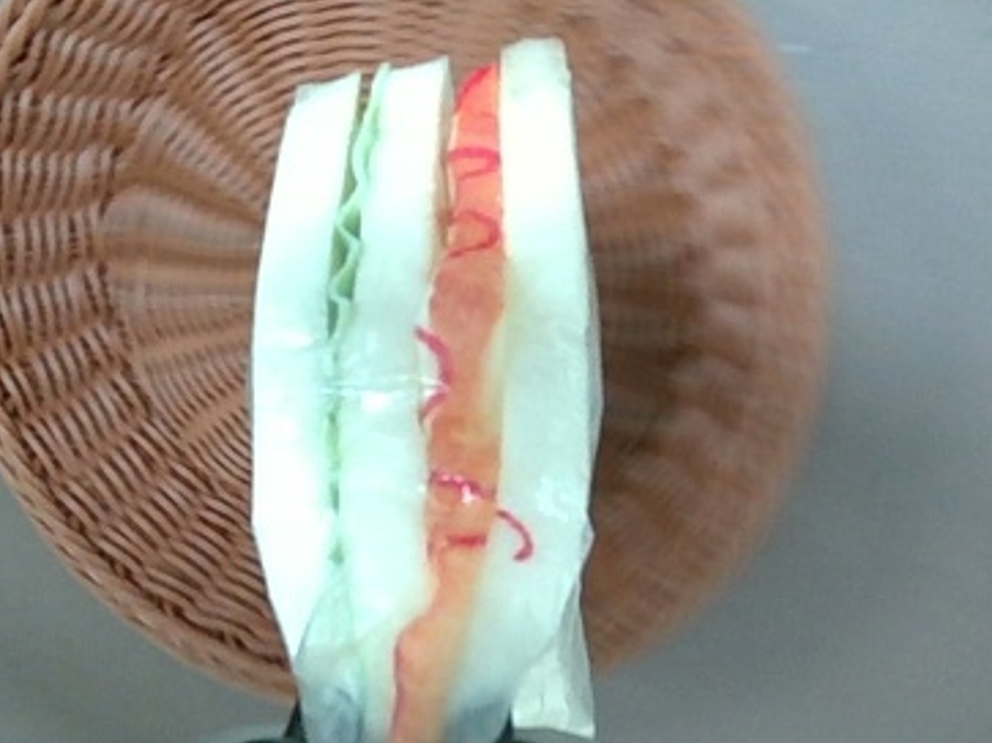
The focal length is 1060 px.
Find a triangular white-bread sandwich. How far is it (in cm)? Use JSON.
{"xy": [427, 367], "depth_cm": 14.9}
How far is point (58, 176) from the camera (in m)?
0.375
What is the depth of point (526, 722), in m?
0.134
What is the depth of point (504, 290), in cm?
15.5
